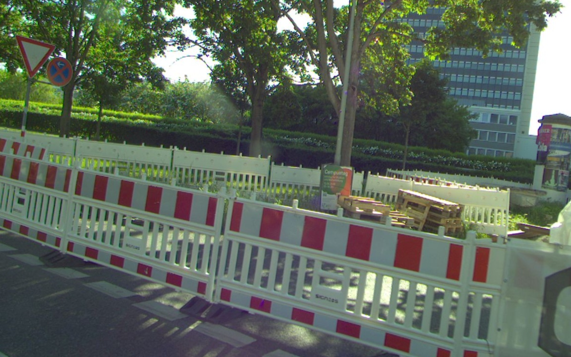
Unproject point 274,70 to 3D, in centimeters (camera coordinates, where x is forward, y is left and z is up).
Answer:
(1758, 40, 375)

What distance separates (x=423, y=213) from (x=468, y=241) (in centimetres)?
113

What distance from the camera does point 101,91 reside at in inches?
1115

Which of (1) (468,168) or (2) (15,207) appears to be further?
(1) (468,168)

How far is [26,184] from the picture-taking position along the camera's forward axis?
6165mm

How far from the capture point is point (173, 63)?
72.4ft

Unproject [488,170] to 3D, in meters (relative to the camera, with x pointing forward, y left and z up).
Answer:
(33.27, -14.17, 0.52)

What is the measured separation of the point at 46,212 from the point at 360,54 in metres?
8.36

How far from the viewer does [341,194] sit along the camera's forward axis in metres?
9.81

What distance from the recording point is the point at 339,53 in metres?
13.1

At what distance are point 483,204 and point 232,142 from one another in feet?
82.1

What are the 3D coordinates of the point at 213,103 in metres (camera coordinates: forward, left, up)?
(53.61, 7.75, 7.91)

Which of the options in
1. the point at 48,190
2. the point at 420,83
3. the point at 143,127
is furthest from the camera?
the point at 143,127

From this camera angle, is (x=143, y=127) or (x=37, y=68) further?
(x=143, y=127)

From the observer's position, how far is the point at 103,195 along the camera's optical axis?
17.4ft

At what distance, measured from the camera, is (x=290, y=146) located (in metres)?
37.1

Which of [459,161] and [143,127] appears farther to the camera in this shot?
[143,127]

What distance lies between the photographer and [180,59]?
2192 cm

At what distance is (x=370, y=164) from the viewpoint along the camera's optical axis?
31508 millimetres

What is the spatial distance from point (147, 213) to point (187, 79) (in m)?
53.8

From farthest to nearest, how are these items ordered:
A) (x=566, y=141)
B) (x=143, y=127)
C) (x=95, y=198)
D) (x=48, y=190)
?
1. (x=143, y=127)
2. (x=566, y=141)
3. (x=48, y=190)
4. (x=95, y=198)

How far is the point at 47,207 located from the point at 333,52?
772 centimetres

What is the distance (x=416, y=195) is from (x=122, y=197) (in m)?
6.96
